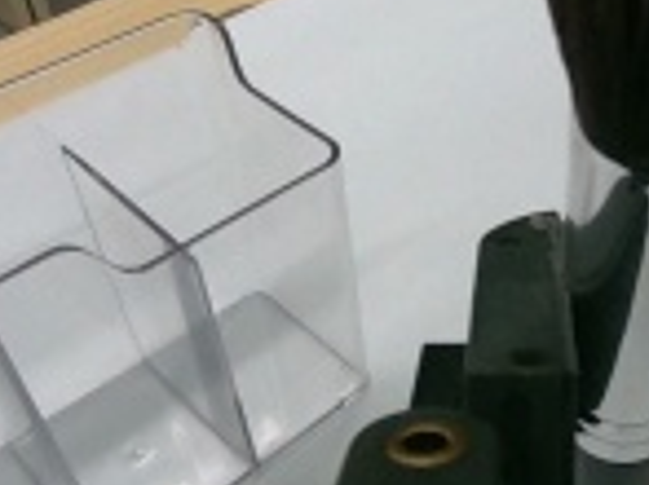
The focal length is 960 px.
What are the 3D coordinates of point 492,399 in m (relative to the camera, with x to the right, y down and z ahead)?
(0.013, 0.013, 0.076)

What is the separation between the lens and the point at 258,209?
22.1 cm

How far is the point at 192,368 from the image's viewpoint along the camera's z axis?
23.5cm

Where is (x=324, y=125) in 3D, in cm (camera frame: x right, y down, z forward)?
(0.2, -4.7, 39.1)

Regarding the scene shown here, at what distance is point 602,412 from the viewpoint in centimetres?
9.1

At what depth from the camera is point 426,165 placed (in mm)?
366

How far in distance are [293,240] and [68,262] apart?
55 millimetres

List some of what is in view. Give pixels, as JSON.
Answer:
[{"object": "clear three-compartment organizer", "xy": [11, 341]}]

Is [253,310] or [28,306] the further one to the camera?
[253,310]

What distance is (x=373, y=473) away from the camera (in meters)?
0.068

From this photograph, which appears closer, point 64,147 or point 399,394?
point 64,147

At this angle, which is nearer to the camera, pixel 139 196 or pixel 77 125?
pixel 77 125

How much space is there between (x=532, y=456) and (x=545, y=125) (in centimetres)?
31.5

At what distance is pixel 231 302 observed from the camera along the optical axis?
0.231m

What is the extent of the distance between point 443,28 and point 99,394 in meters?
0.272

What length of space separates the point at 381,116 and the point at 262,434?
166 millimetres

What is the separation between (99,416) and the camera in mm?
224

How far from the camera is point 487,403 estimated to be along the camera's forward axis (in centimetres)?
7.6
